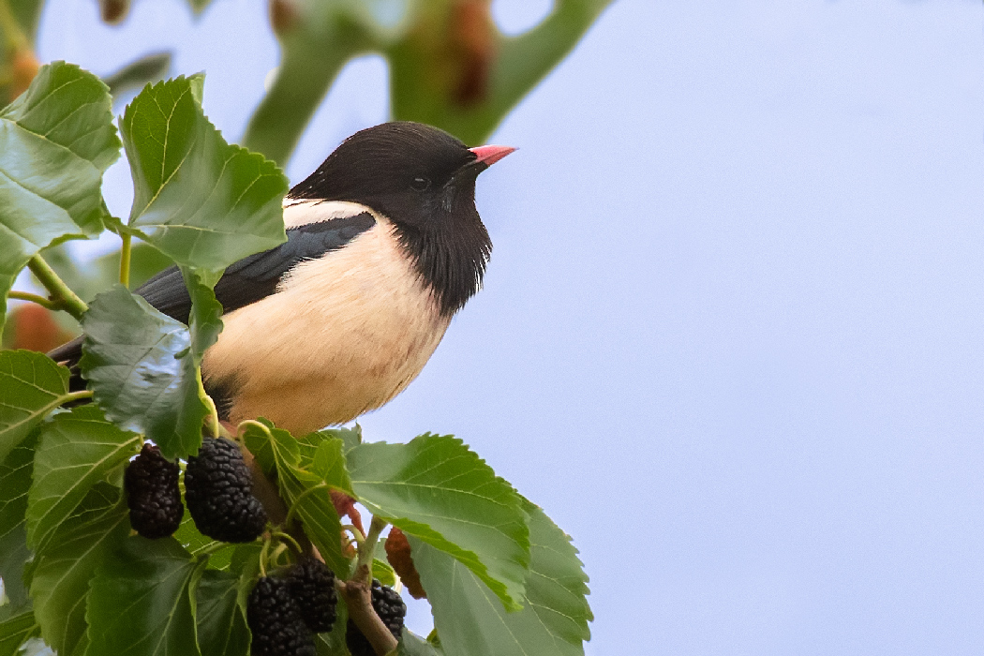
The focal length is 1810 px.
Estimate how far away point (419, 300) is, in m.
0.490
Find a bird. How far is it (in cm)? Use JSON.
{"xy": [345, 282], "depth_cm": 47.8}
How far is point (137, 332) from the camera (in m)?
0.350
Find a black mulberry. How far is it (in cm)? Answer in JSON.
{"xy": [222, 493], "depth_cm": 35.4}
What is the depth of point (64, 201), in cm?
33.3
